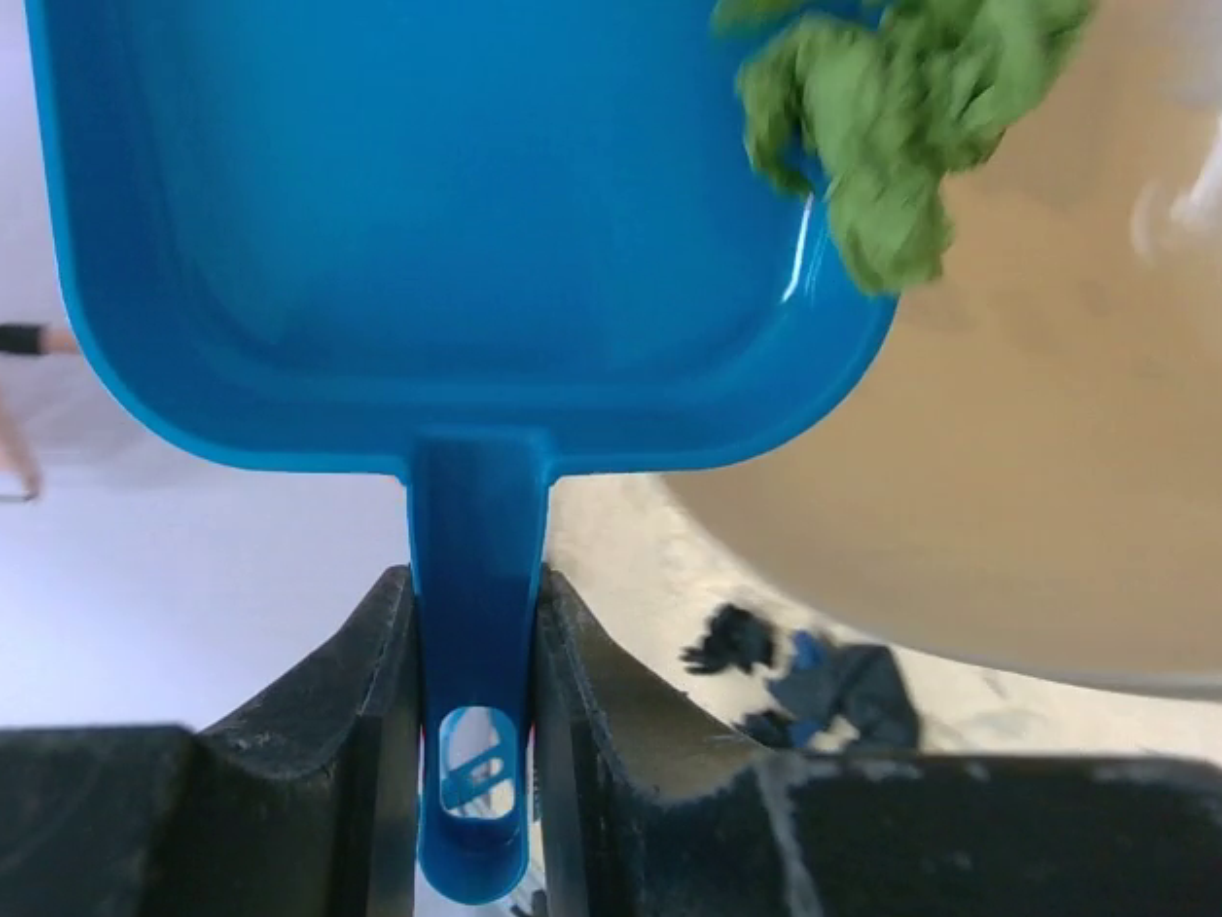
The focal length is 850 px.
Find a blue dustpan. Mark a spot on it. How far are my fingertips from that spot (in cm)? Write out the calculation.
Where the fingertips would meet: at (477, 629), depth ≈ 14.8 cm
Blue dustpan: at (440, 267), depth ≈ 12.9 cm
Ahead = object depth - fingertip depth = 12.9 - 14.8 = -1.9 cm
Right of the fingertips ≈ -0.5 cm
Down from the fingertips ≈ -5.8 cm
Distance = √(ahead² + right² + down²) = √((-1.9)² + (-0.5)² + (-5.8)²) = 6.1 cm
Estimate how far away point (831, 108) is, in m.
0.112
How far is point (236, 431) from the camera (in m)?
0.122
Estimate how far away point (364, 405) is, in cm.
13.2
